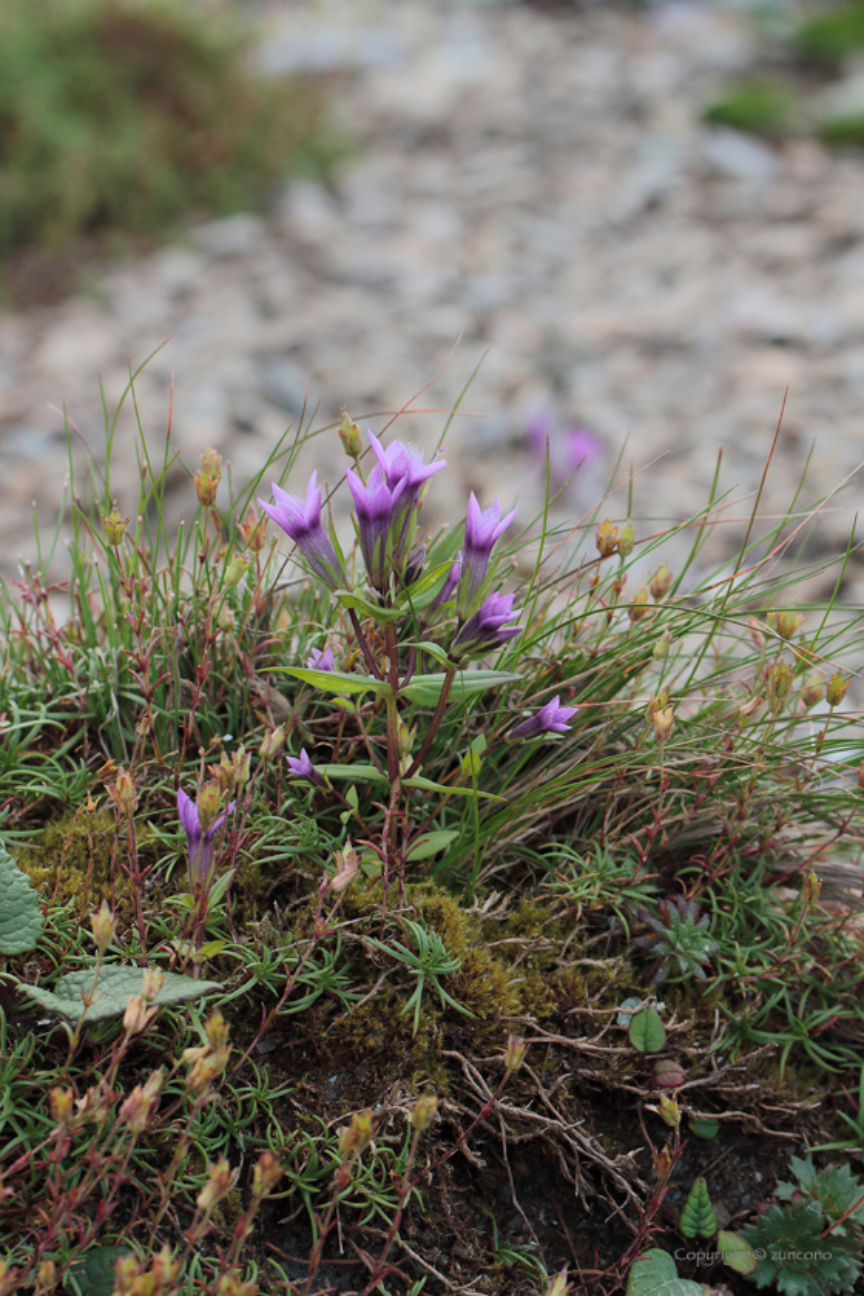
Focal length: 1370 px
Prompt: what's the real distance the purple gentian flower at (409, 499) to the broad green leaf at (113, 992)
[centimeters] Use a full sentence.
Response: As the crow flies, the purple gentian flower at (409, 499) to the broad green leaf at (113, 992) is 12.1 cm.

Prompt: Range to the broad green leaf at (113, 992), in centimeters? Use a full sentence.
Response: The broad green leaf at (113, 992) is at a depth of 28.4 cm.

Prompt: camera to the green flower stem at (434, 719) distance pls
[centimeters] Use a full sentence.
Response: The estimated depth of the green flower stem at (434, 719) from the camera is 32.1 cm.

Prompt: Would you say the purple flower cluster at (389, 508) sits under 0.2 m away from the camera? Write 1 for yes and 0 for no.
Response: 0

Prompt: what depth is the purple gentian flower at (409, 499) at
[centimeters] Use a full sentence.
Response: The z-distance from the camera to the purple gentian flower at (409, 499) is 29.6 cm.

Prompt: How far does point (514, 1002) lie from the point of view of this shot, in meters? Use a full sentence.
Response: Seen from the camera, point (514, 1002) lies at a depth of 0.323 m.

